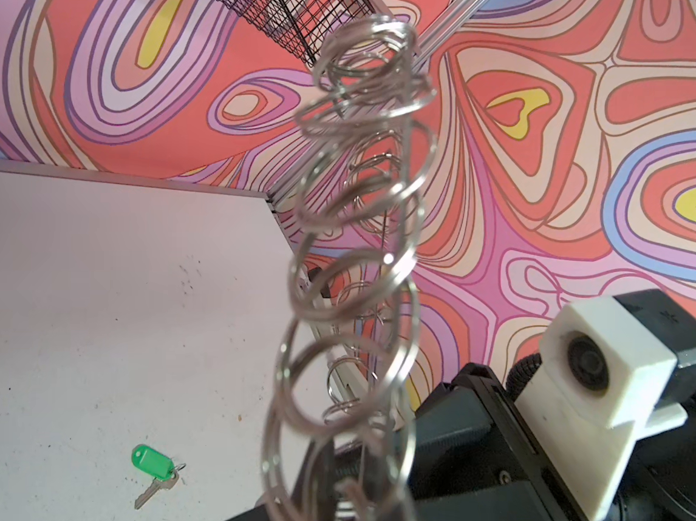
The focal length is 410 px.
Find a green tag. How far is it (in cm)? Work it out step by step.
Pixel: (150, 460)
Opposite edges: (133, 452), (172, 473)
Apparent size = √((172 − 133)² + (473 − 452)²) = 44 px
Physical size ≈ 4.8 cm
Distance = focal length × physical size ÷ apparent size = 410 × 4.8 ÷ 44 = 44.7 cm
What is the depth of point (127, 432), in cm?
44.7
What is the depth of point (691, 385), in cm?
14.3
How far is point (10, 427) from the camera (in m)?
0.376
